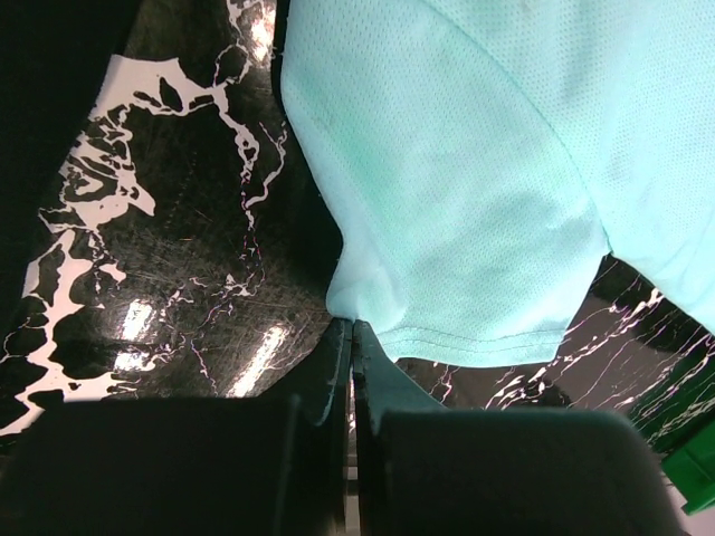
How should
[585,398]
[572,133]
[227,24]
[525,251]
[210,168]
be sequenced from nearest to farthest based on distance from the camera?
1. [227,24]
2. [210,168]
3. [572,133]
4. [525,251]
5. [585,398]

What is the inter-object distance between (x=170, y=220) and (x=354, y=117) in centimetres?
6.2

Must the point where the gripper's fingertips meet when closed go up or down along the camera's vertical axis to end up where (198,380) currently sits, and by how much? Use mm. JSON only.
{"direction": "down", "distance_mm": 24}

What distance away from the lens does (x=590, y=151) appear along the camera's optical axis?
0.510 ft

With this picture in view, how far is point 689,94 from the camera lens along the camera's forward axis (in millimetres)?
161

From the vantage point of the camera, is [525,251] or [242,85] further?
[525,251]

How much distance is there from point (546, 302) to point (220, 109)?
5.78 inches

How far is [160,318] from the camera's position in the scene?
14.8 cm

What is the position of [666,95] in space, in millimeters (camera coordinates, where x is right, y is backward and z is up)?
(112, -157, 65)

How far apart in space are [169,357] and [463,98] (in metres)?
0.14

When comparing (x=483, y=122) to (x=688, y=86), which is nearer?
(x=483, y=122)

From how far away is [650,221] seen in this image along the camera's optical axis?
0.19m

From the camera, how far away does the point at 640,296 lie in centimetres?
26.4

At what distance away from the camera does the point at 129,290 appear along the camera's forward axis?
13.7cm

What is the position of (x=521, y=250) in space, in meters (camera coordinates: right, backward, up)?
(0.064, -0.171, 0.008)

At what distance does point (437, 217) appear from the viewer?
0.510ft

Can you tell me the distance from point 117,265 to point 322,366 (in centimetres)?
7.7

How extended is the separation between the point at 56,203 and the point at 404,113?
9.8cm

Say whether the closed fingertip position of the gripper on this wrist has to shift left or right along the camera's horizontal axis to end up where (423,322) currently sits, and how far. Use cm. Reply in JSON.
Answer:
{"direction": "right", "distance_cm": 2.9}

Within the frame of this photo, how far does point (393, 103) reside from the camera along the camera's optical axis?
0.12 m

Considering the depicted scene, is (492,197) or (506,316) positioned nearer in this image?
(492,197)

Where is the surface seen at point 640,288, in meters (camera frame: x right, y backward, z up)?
(0.168, -0.257, -0.010)

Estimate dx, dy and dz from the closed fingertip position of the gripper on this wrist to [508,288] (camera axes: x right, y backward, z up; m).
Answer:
(0.062, -0.026, 0.013)

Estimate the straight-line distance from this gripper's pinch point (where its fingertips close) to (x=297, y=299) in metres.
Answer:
0.03

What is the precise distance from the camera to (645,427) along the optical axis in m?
0.45

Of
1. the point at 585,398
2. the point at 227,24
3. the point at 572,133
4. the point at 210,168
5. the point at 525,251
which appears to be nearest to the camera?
the point at 227,24

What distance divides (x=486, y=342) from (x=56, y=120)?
16.8cm
